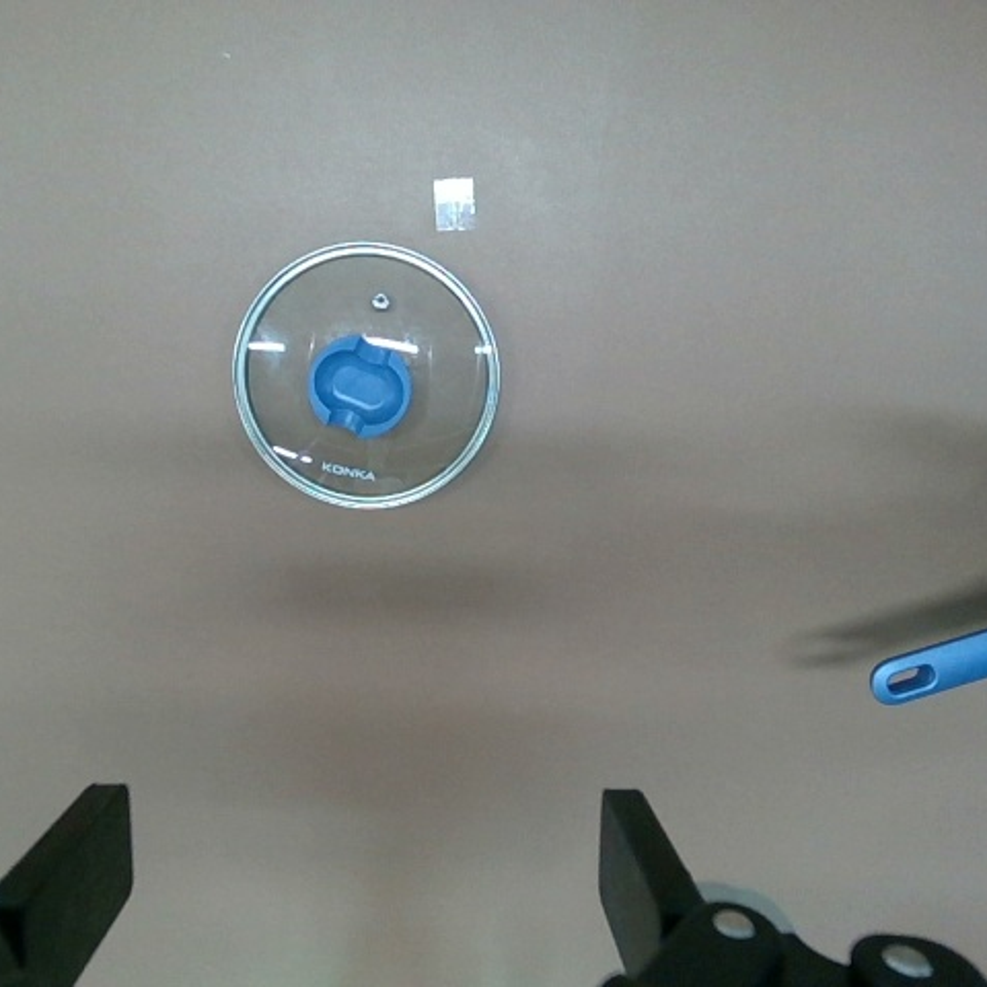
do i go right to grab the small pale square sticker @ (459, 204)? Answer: yes
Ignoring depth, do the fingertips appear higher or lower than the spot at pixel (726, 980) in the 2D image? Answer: higher
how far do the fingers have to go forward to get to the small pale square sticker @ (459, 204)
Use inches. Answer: approx. 13.5 inches
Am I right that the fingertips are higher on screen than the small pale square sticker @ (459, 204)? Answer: no
